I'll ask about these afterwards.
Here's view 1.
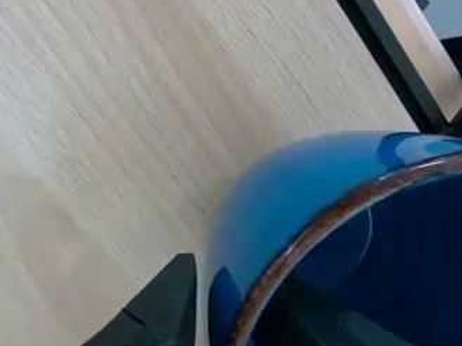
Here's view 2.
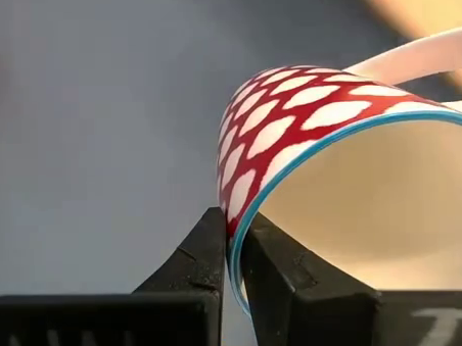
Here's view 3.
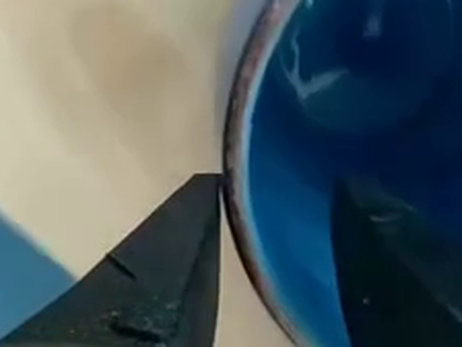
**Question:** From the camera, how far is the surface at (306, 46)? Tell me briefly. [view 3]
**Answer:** The surface at (306, 46) has a depth from the camera of 18.6 centimeters.

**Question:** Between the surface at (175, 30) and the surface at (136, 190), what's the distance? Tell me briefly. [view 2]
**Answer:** The 3D distance between the surface at (175, 30) and the surface at (136, 190) comes to 11.6 centimeters.

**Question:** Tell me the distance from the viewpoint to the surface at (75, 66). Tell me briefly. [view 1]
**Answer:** The surface at (75, 66) is at a depth of 16.0 centimeters.

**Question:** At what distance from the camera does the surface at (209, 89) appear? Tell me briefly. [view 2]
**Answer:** In camera coordinates, the surface at (209, 89) has a depth of 22.5 centimeters.

